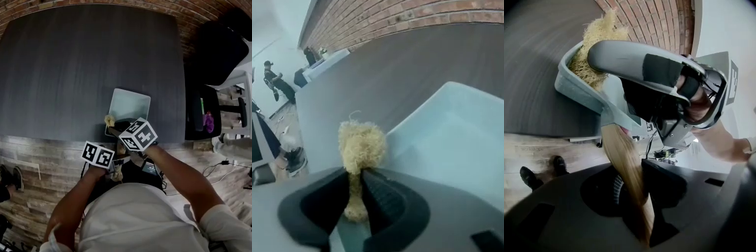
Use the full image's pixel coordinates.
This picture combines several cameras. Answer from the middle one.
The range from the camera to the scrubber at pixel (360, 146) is 4 inches.
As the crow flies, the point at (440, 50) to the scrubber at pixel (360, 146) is 14 inches.
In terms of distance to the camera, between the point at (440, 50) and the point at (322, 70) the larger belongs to the point at (322, 70).
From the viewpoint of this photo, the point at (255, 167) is 3 inches away.
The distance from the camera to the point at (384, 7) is 22 inches.
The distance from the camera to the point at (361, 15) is 27 inches.
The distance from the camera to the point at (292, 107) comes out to 106 inches.
